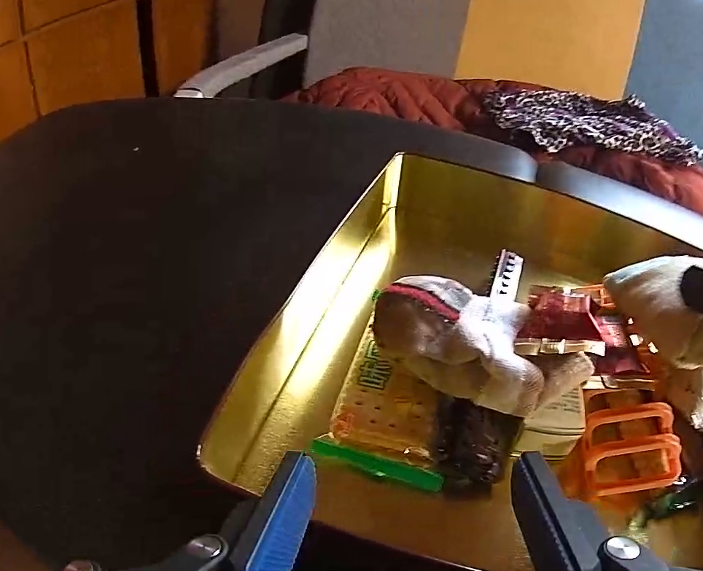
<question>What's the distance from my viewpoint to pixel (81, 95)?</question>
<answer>92.3 cm.</answer>
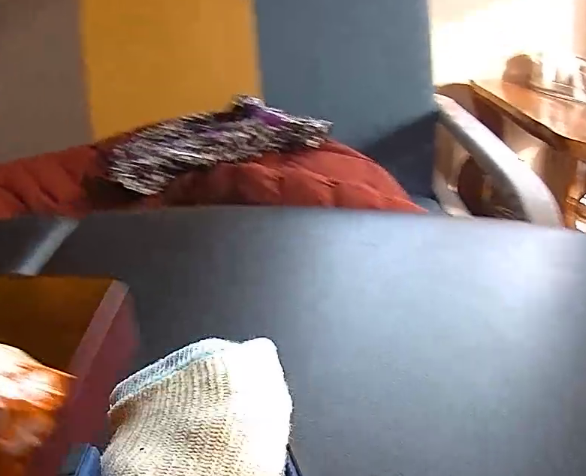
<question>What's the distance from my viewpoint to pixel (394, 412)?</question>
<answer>25.9 cm.</answer>
